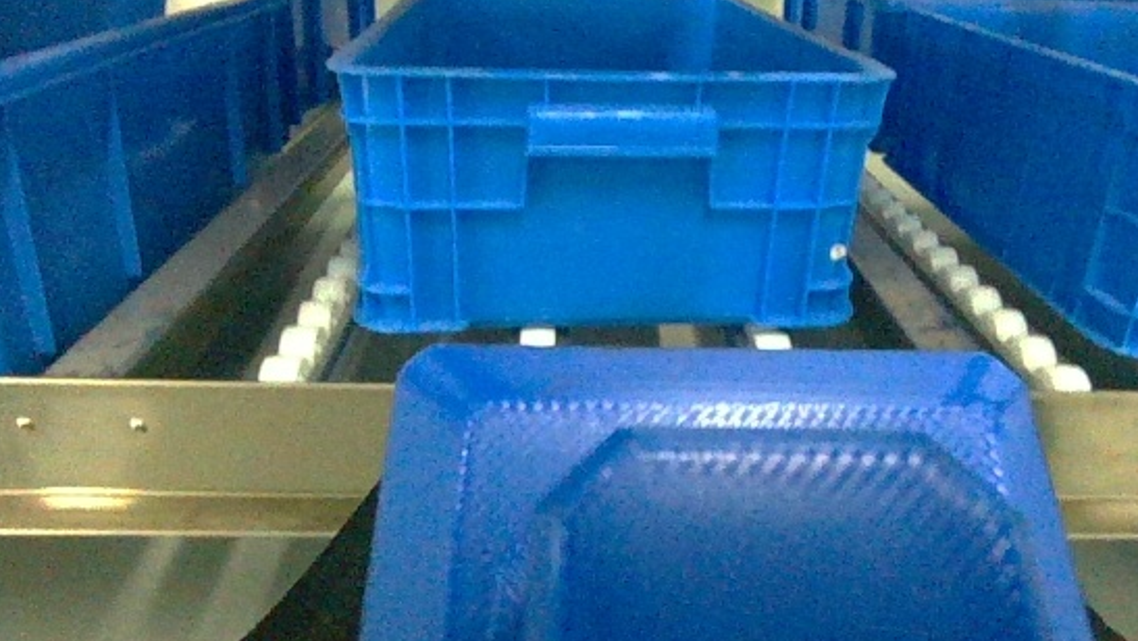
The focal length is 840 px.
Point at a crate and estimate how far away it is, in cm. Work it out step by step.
Position in the image: (608, 159)
Opposite edges: (353, 149), (869, 143)
Apparent size = sqrt((869 - 353)^2 + (149 - 143)^2) = 516 px
Actual size: about 29.1 cm
Distance from the camera = focal length * actual size / apparent size = 840 * 29.1 / 516 = 47.4 cm
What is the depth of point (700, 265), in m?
0.506
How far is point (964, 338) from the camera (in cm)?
48.9
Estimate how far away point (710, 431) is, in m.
0.083
